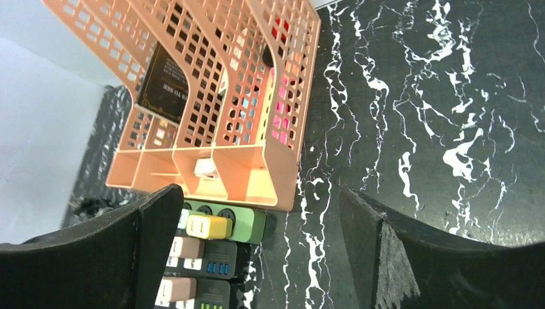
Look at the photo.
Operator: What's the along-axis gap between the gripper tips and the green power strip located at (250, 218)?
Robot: Around 9.5 centimetres.
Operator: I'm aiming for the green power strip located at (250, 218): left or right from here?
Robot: Left.
